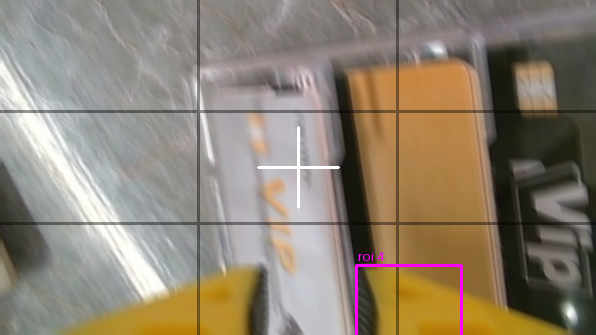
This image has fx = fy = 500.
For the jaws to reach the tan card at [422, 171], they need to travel 1.0 inches right, 0.3 inches up and 1.1 inches forward.
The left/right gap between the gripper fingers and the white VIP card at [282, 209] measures 0.3 inches left.
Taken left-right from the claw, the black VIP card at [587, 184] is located 2.3 inches right.
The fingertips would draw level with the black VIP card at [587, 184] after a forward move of 0.8 inches.
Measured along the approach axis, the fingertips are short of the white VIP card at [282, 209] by 1.6 inches.
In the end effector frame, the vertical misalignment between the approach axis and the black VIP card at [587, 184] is 0.4 inches up.
